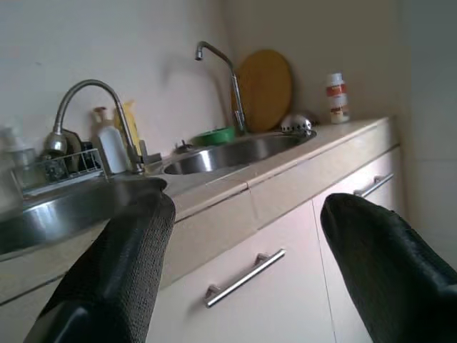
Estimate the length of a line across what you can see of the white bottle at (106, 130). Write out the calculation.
Real size: about 18.6 cm
Edge pixels: (100, 107), (119, 172)
Size in pixels = sqrt((119 - 100)^2 + (172 - 107)^2) = 68 px
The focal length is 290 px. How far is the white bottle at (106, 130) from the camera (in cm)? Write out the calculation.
Distance from the camera = focal length * real size / size in pixels = 290 * 18.6 / 68 = 79.3 cm
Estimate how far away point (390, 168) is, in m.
0.73
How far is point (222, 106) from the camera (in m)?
1.10
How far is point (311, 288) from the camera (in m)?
0.55
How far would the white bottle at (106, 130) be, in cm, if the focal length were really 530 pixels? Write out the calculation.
Distance from the camera = focal length * real size / size in pixels = 530 * 18.6 / 68 = 145.0 cm
